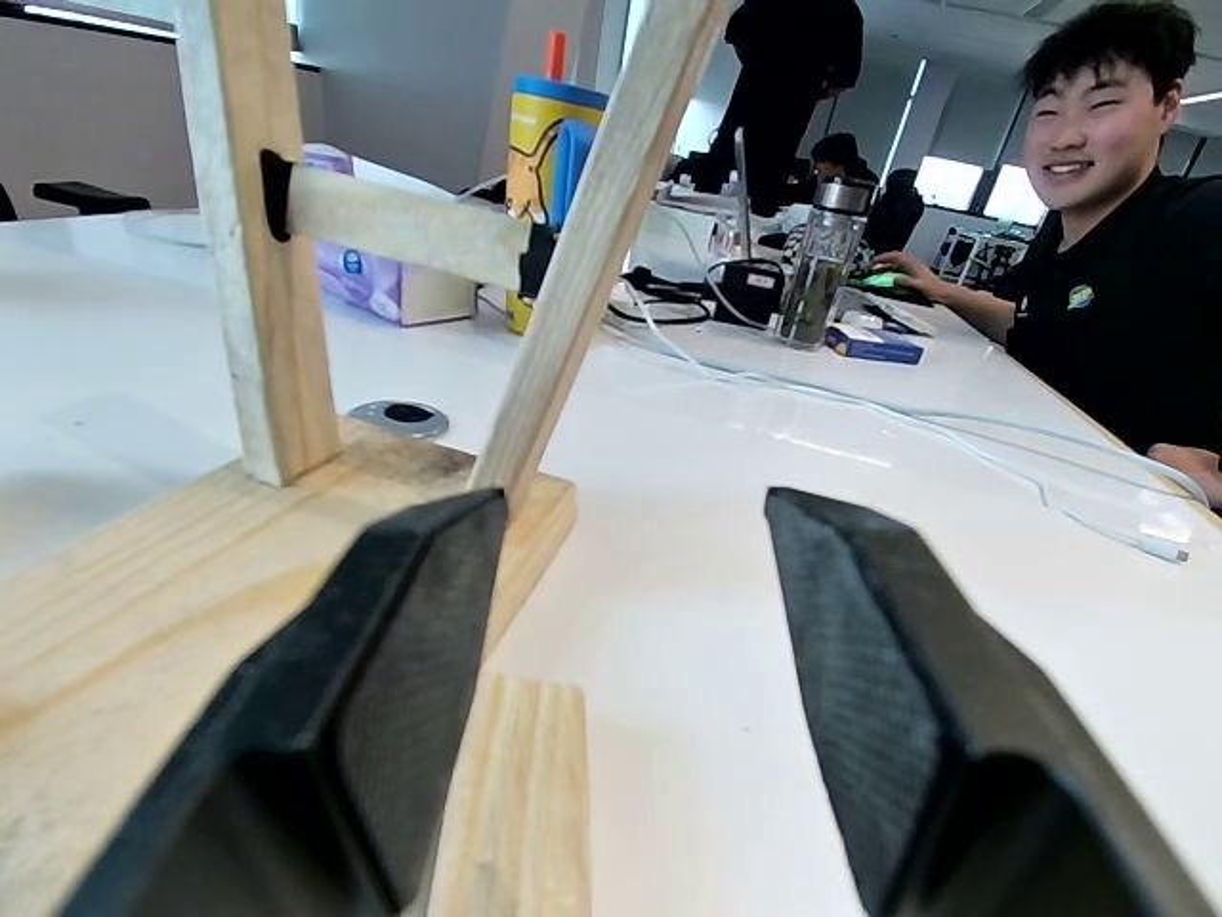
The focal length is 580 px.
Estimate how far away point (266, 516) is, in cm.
21.4
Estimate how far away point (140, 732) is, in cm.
13.7
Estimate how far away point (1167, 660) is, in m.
0.27
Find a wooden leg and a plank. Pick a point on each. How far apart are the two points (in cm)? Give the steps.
Wooden leg: pixel (239, 85), depth ≈ 19.2 cm
Plank: pixel (676, 39), depth ≈ 16.2 cm
Gap across the image ≈ 14.4 cm
Depth gap = 19.2 − 16.2 = 3.0 cm
Straight-line distance = √(gap across the image² + depth gap²) = √(14.4² + 3.0²) = 14.7 cm
